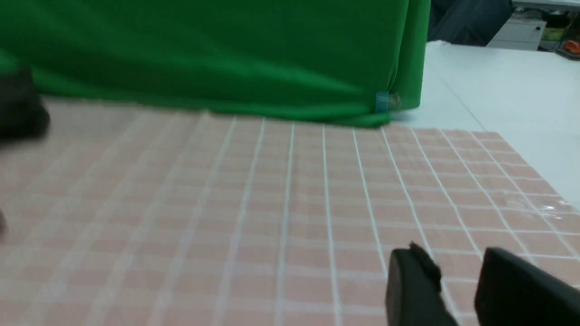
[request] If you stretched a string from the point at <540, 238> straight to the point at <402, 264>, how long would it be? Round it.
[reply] ~36 centimetres
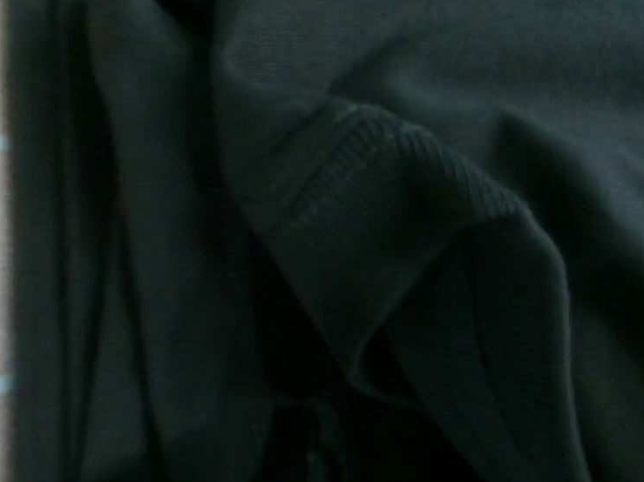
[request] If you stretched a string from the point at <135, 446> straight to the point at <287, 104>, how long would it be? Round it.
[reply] ~6 centimetres
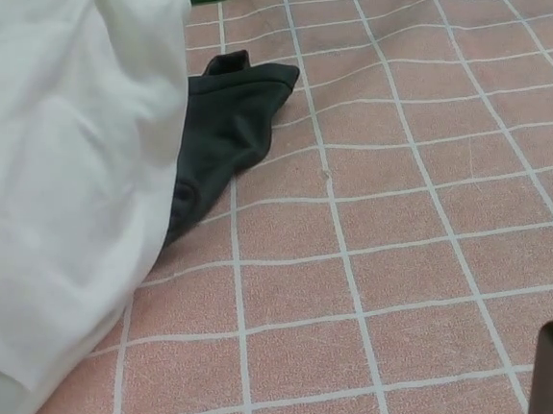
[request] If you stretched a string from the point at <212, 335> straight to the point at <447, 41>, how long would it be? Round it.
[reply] ~27 centimetres
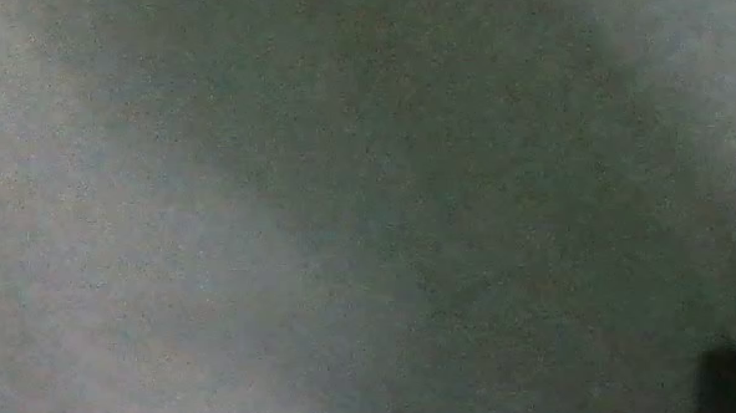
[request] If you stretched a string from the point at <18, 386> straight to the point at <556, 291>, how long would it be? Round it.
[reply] ~5 centimetres
